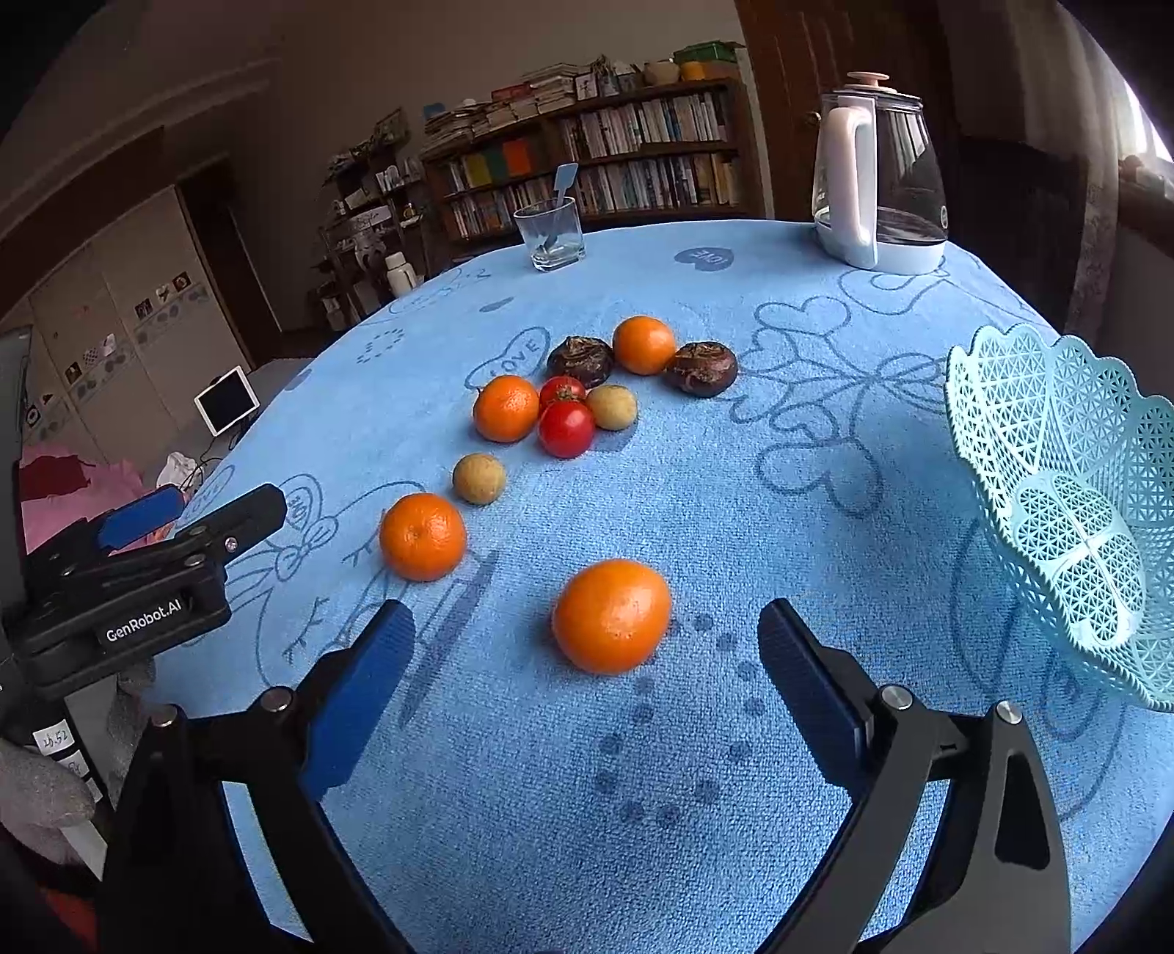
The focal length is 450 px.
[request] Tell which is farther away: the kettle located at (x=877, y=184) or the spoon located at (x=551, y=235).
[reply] spoon
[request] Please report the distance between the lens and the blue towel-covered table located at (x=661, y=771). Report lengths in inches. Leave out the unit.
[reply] 4
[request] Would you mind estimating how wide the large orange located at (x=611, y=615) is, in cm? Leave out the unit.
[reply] 3
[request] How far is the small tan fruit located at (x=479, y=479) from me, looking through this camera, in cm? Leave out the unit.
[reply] 21
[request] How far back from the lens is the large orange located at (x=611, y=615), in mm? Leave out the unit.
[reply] 132
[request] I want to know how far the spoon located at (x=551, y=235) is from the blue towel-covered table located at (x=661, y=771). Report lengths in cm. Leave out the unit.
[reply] 50
